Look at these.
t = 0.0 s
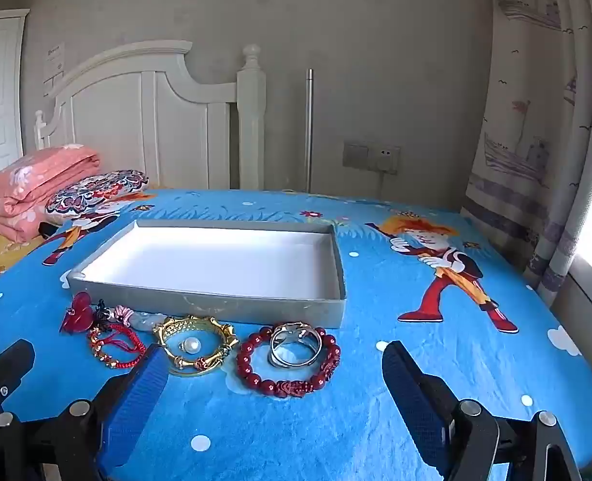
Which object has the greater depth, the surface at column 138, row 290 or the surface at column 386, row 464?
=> surface at column 138, row 290
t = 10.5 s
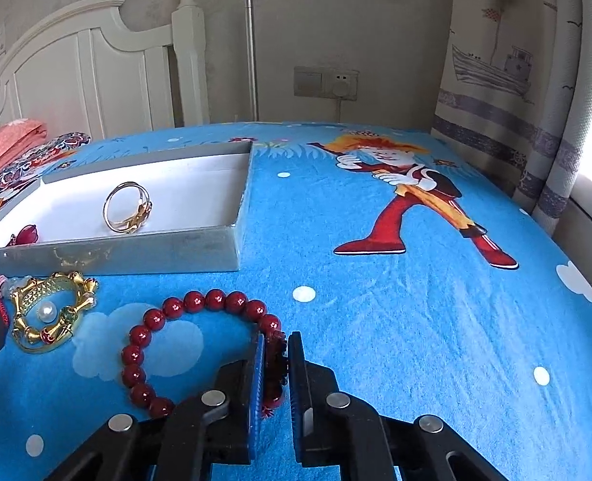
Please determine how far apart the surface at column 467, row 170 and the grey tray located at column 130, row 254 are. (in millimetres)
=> 415
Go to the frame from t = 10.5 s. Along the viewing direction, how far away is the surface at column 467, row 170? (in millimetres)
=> 365
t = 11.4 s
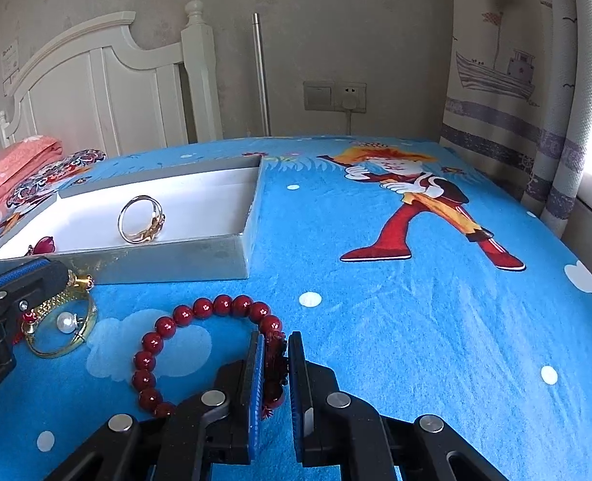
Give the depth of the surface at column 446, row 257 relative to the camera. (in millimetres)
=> 197
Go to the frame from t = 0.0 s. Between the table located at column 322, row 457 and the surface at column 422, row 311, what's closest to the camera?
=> table located at column 322, row 457
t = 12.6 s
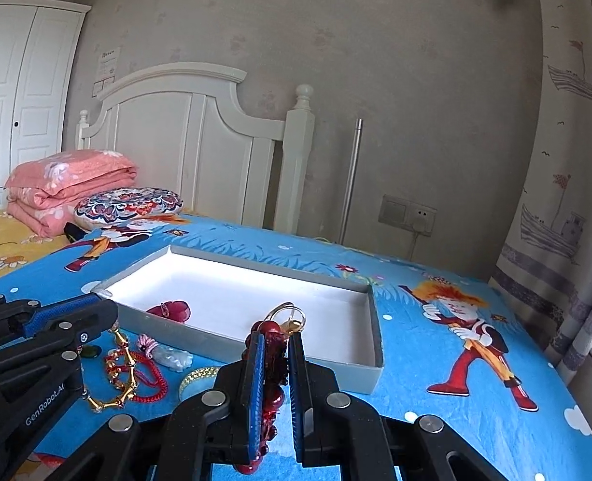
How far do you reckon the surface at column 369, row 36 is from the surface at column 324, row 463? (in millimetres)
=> 1072
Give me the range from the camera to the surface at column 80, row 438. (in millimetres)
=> 127
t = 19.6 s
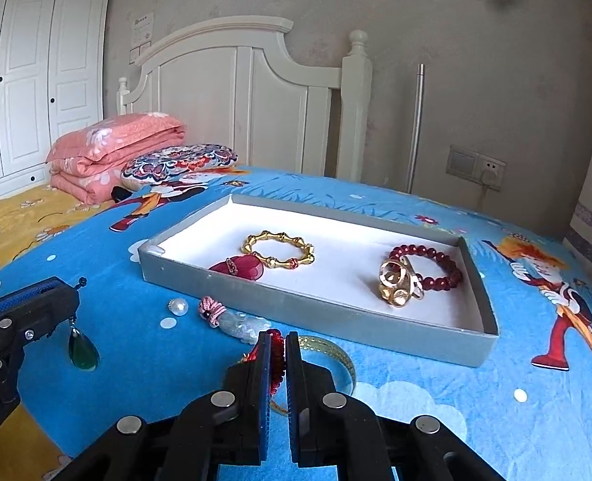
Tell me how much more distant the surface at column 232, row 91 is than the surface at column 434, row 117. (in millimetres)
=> 291
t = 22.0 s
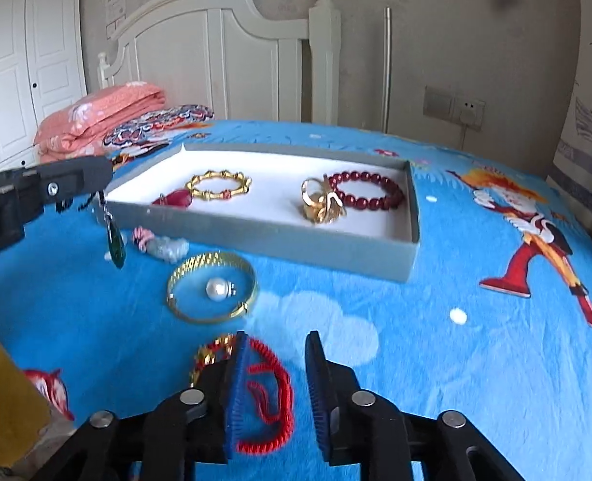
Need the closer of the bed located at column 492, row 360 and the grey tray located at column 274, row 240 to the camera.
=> bed
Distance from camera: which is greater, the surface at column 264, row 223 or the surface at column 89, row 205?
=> surface at column 89, row 205
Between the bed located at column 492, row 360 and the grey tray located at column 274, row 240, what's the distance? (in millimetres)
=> 161
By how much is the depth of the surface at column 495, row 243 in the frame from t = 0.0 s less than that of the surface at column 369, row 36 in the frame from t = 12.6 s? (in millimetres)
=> 272
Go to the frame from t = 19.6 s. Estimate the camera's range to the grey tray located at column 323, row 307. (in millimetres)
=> 190
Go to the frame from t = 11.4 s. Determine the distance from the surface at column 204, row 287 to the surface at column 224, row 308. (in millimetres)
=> 32
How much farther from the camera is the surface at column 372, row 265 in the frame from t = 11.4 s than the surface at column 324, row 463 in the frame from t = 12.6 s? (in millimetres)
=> 135
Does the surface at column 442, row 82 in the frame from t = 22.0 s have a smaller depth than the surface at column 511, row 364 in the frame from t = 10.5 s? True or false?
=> false
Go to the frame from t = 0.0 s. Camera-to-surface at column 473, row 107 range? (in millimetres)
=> 720
